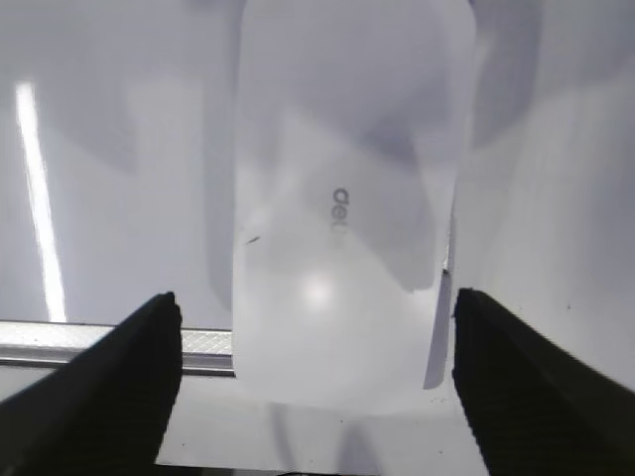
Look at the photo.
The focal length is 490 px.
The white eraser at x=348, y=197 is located 1.4 inches from the end effector's fingertips.
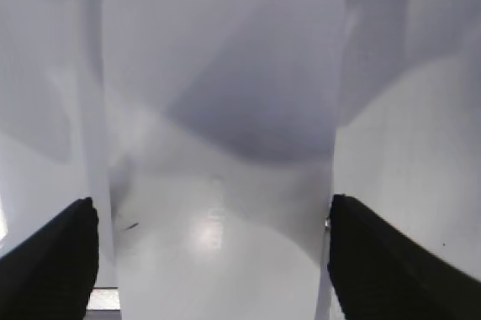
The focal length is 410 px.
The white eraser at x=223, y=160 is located 0.8 inches from the end effector's fingertips.
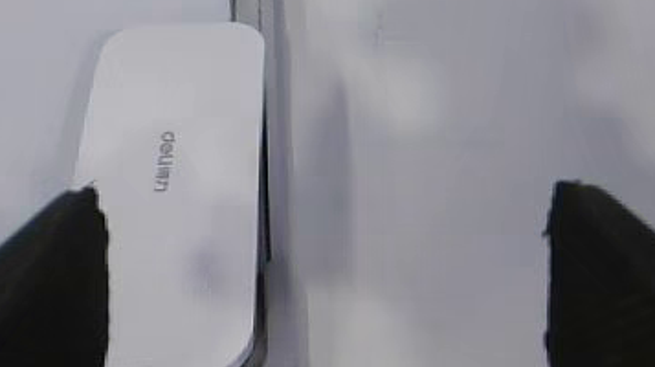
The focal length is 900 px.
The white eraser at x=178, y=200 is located 6.8 inches from the end effector's fingertips.
